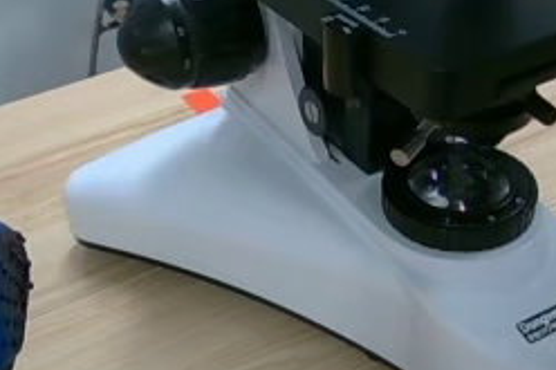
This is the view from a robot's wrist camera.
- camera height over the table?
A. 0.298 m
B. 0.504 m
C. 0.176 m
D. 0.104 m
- A
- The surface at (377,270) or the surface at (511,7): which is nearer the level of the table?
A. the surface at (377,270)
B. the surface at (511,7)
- A
